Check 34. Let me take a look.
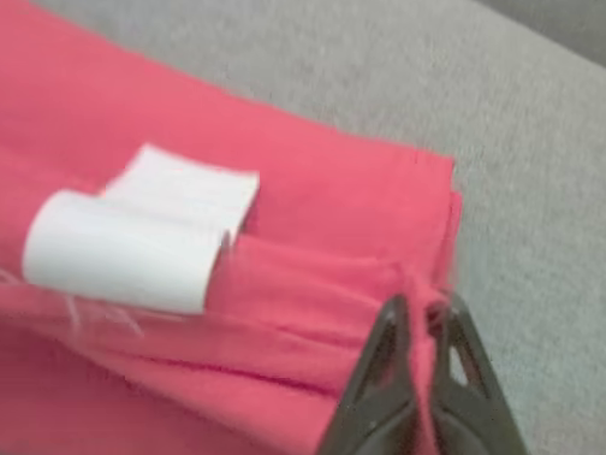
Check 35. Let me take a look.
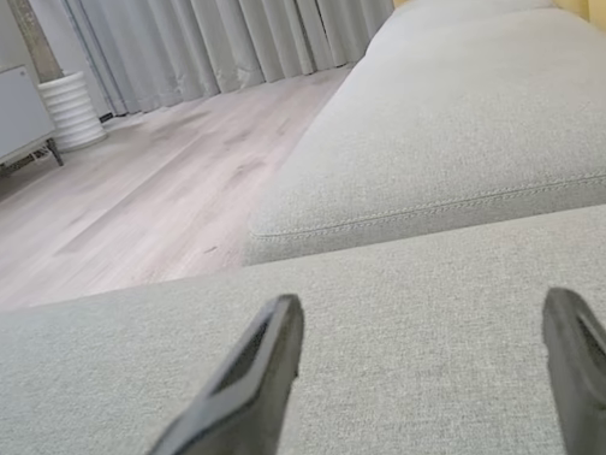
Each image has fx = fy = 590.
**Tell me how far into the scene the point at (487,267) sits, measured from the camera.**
33.6 cm

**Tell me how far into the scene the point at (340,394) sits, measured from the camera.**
26.9 cm

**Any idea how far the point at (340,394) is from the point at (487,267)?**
12.5 cm

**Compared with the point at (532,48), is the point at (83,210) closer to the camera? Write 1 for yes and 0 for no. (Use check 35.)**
0

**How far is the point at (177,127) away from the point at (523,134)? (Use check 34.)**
12.0 cm

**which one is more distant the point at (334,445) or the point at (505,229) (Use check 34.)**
the point at (505,229)

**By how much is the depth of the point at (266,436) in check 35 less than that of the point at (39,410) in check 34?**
4.0 cm

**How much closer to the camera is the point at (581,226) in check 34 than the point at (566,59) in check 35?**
63.0 cm

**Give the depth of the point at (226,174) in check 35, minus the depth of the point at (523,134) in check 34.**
194.9 cm

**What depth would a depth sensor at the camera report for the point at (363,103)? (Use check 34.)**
19.5 cm

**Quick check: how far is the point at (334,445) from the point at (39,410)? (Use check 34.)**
8.0 cm

